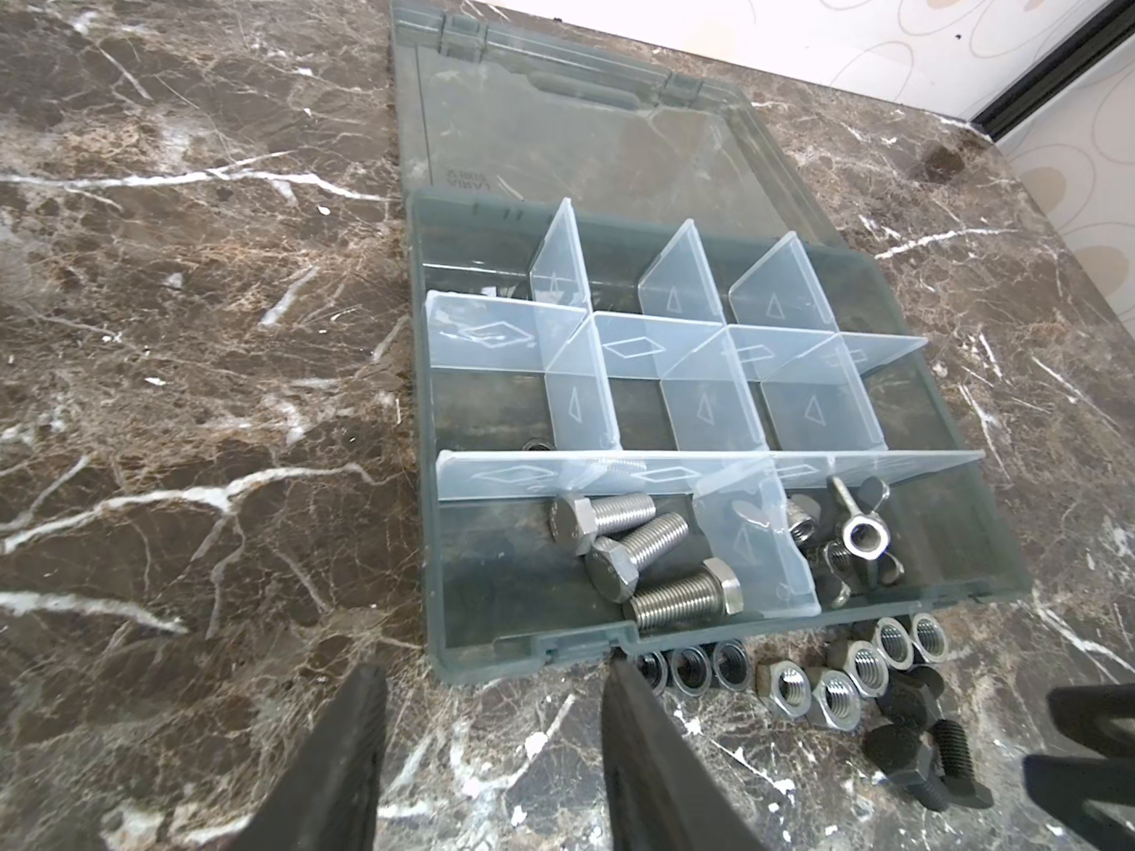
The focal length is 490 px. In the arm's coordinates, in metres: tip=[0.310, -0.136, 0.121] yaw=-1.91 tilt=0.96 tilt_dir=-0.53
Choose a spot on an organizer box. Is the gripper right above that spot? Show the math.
Organizer box: pixel (555, 649)
Where the gripper would land: (410, 689)
Gap right in the image ≈ 0.042 m
Gap up in the image ≈ 0.012 m
Image right, in the arm's axes = (cos(yaw), sin(yaw)) = (cos(-1.91), sin(-1.91)) = (-0.333, -0.943)
Image up, in the arm's axes = (-sin(yaw), cos(yaw)) = (0.943, -0.333)
Move = gap right · image right + gap up · image up = 0.042 · (-0.333, -0.943) + 0.012 · (0.943, -0.333) = (-0.003, -0.044) m
New position = tip + move = (0.310, -0.136) + (-0.003, -0.044) = (0.307, -0.180) m
Distance to move = √((-0.003)² + (-0.044)²) = 0.044 m
Lined up (within 0.02 m)? 0.044 ≥ 0.02, so no
